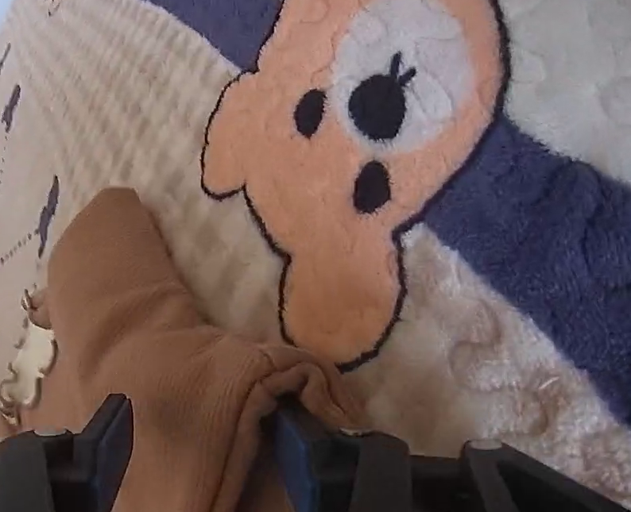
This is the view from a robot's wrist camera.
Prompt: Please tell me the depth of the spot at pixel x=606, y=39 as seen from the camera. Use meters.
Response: Looks like 0.111 meters.

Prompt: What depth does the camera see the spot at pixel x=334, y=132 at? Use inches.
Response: Approximately 6.9 inches.

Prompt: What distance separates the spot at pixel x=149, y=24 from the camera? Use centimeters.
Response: I'd estimate 33.7 centimeters.

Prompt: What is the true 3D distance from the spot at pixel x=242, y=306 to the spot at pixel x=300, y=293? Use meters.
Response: approx 0.028 meters

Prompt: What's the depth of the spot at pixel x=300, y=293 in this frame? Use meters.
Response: It's 0.174 meters away.

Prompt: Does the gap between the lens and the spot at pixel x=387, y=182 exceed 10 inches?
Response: nope

